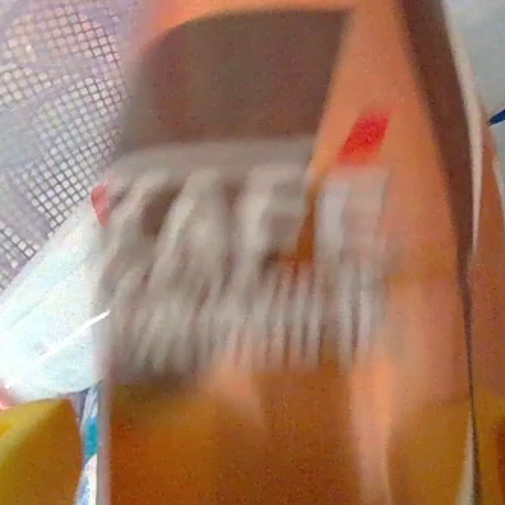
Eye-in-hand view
[request] In which direction and by how much should the end effector translate sideways to align with the orange-brown bottle? Reply in plain English.
[reply] Just about 0.5 cm right.
